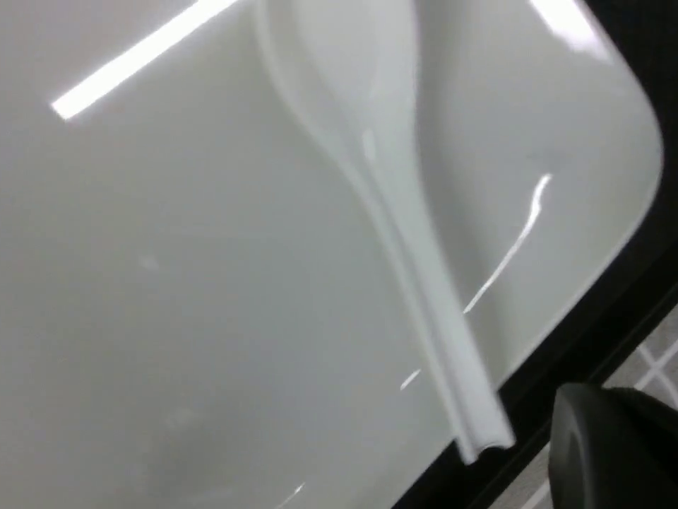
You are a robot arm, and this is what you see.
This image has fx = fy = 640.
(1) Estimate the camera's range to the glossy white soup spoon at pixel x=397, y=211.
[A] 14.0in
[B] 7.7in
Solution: [B] 7.7in
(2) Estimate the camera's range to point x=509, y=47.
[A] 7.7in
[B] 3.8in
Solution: [A] 7.7in
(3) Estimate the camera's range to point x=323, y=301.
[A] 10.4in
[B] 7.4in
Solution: [B] 7.4in
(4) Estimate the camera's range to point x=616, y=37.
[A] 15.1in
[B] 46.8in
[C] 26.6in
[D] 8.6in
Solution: [D] 8.6in
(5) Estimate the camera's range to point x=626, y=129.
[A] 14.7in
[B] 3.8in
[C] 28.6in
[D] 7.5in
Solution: [D] 7.5in
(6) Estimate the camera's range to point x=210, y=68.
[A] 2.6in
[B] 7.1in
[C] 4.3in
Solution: [B] 7.1in
